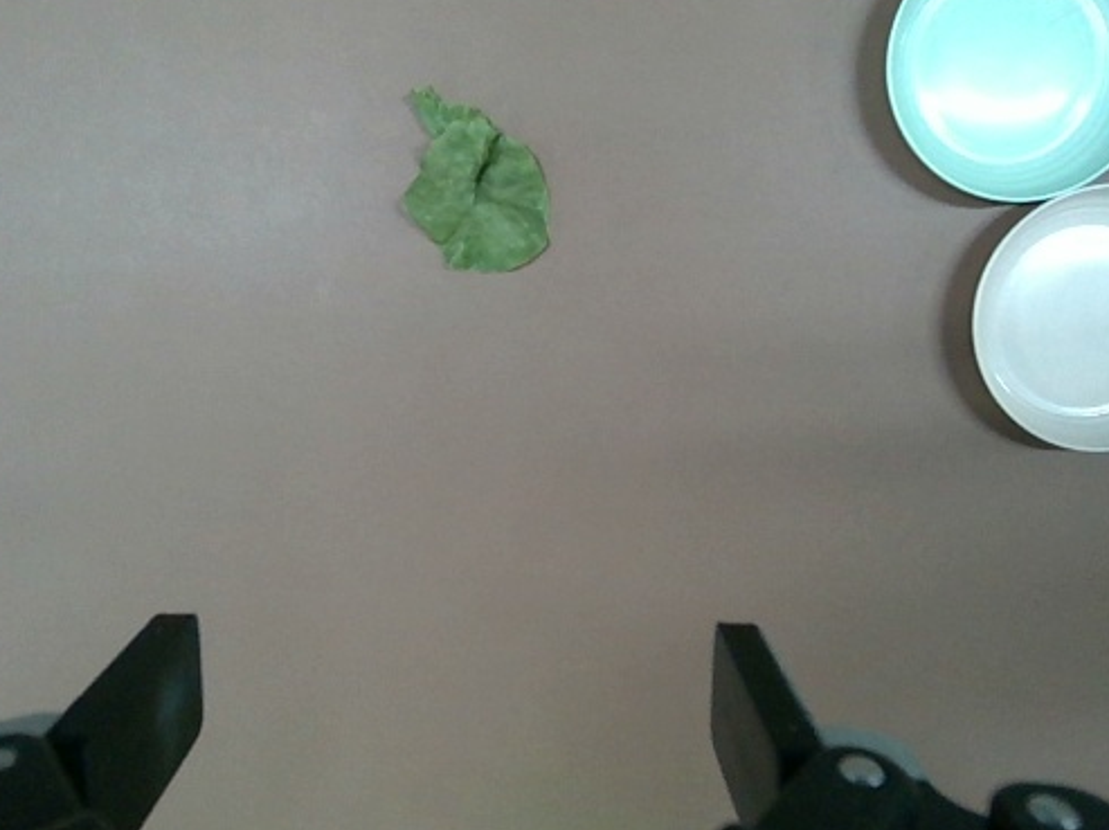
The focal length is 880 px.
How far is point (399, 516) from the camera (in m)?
0.680
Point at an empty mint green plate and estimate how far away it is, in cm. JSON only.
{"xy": [1026, 57], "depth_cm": 63.5}
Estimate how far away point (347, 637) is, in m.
0.690
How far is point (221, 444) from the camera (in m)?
0.675
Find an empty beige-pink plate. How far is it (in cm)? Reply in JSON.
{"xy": [1098, 313], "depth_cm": 64.9}
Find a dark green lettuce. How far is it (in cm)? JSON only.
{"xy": [482, 185], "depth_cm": 64.2}
